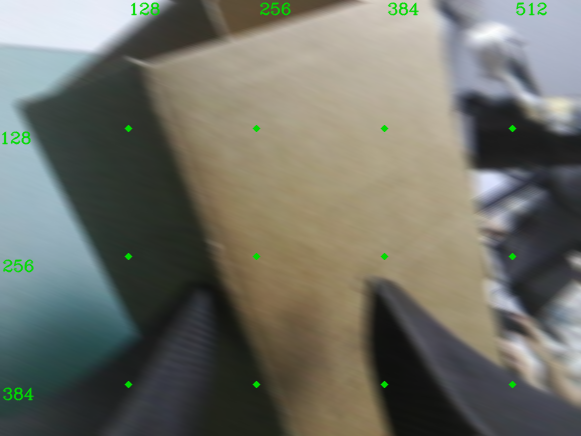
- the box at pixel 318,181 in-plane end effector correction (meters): 0.01 right; 0.03 up
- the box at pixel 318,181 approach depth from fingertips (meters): 0.02
